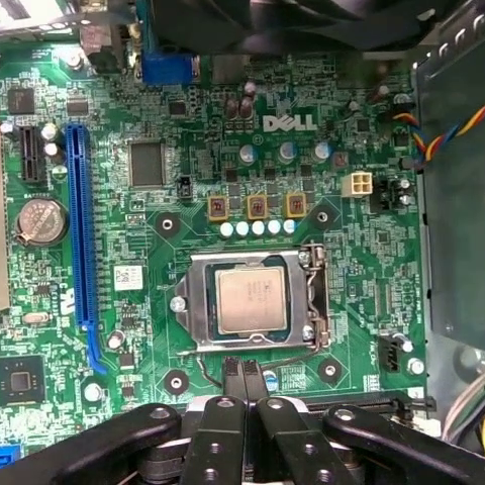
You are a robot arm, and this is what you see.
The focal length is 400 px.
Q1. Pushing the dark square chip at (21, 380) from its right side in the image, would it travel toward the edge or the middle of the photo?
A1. the edge

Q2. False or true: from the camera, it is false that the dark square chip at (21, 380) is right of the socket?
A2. true

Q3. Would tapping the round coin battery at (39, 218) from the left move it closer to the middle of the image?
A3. yes

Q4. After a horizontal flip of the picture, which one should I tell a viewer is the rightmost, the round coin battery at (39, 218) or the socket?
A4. the round coin battery

